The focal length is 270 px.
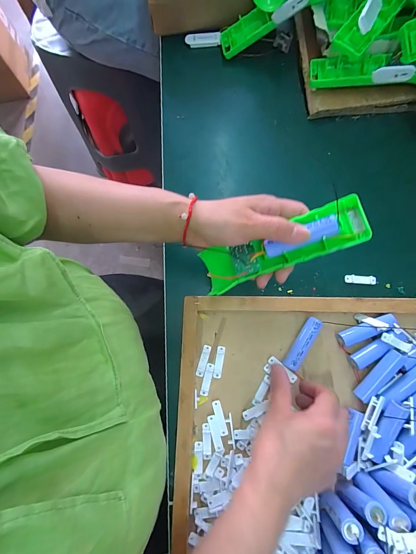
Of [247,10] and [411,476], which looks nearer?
[411,476]

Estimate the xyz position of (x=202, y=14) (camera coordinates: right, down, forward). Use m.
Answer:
(-0.008, -0.400, 0.425)

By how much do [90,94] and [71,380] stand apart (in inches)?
35.08

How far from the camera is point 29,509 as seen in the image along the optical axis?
14.2 cm

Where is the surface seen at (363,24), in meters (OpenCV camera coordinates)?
(0.195, -0.315, 0.349)

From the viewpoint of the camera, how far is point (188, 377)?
30.9cm

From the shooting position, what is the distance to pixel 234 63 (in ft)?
1.456

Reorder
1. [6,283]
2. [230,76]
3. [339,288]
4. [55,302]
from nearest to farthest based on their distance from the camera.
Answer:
[6,283]
[55,302]
[339,288]
[230,76]

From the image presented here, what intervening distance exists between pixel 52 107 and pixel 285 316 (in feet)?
5.867

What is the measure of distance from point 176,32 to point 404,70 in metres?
0.347

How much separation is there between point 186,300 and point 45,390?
18.4 centimetres

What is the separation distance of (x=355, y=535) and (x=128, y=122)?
3.371 feet

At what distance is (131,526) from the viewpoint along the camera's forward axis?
7.31 inches

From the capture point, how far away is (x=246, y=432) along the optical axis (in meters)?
0.299

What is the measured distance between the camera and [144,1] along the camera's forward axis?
0.529m

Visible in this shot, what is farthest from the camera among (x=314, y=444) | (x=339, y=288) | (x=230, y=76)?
(x=230, y=76)

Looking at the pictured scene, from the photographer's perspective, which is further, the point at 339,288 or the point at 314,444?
the point at 339,288

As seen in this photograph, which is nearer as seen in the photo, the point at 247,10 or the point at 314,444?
the point at 314,444

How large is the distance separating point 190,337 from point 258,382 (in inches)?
3.83

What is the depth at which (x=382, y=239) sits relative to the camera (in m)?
0.362

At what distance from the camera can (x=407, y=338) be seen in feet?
1.017

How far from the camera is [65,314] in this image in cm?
20.0

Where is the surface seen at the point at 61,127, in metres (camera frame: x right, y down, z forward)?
(-0.838, -0.853, 1.564)
